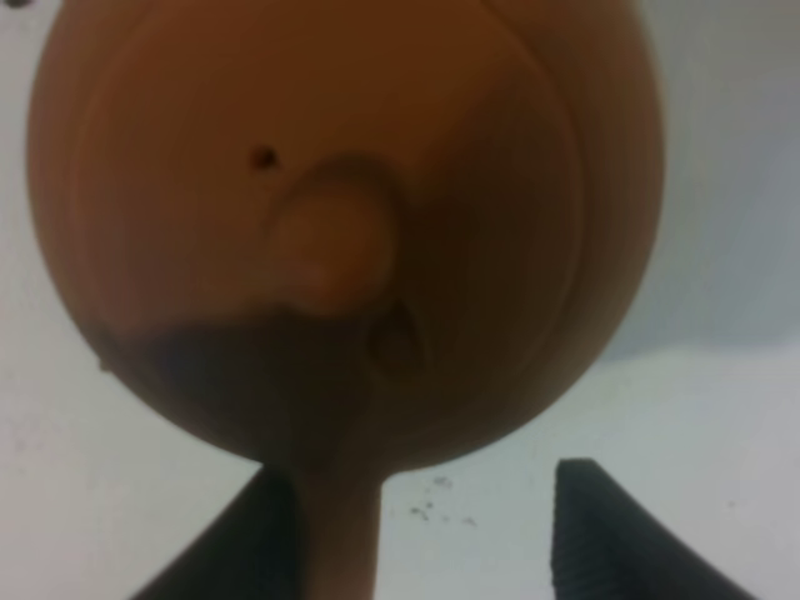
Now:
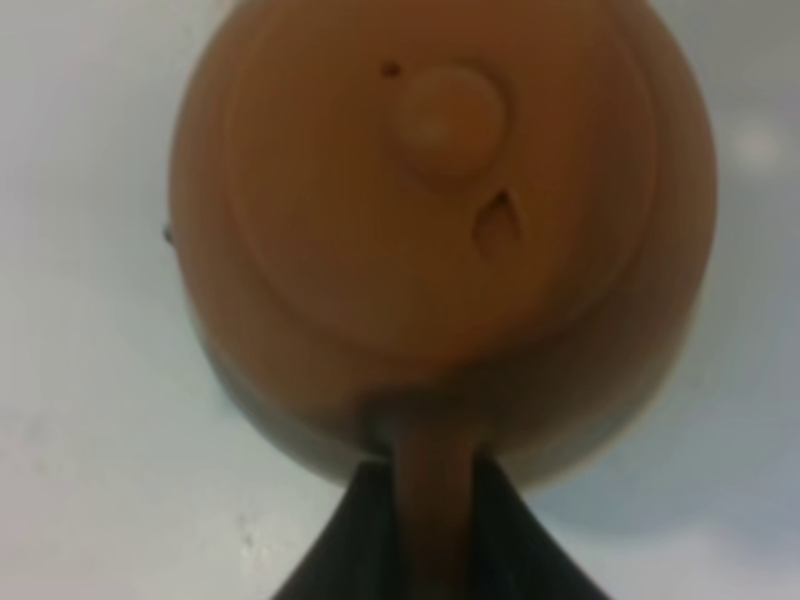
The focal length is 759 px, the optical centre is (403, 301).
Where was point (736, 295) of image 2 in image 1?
[688, 23]
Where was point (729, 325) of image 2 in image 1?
[678, 61]
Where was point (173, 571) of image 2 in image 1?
[94, 389]
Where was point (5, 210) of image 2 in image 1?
out of view
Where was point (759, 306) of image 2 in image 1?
[713, 34]
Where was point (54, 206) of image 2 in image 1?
out of view
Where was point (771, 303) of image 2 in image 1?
[728, 28]
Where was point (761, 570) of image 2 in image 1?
[708, 326]
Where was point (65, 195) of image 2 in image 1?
out of view
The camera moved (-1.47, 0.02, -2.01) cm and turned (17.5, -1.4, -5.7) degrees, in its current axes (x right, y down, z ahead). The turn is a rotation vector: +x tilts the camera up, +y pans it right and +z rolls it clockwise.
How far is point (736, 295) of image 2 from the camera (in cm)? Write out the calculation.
Same point in image 1: (688, 23)
Lens distortion: small
Without the rotation = (688, 23) rotated by (-17.5, 1.4, 5.7) degrees = (707, 293)
Disparity in x = 707 - 736 = -29 px
Pixels from centre = 707 - 403 = 304 px
Depth = (focal length · move right - pixels from centre · move ahead) / disparity = (759 · (-1.47) - 304 · (-2.01)) / (-29) = (-1115.73 - (-611.04)) / (-29) = -504.69 / (-29) = 17.4 cm
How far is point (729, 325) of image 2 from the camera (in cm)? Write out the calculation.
Same point in image 1: (678, 61)
Lens distortion: small
Without the rotation = (678, 61) rotated by (-17.5, 1.4, 5.7) degrees = (698, 327)
Disparity in x = 698 - 729 = -31 px
Pixels from centre = 698 - 403 = 295 px
Depth = (focal length · move right - pixels from centre · move ahead) / disparity = (759 · (-1.47) - 295 · (-2.01)) / (-31) = (-1115.73 - (-592.95)) / (-31) = -522.78 / (-31) = 16.9 cm
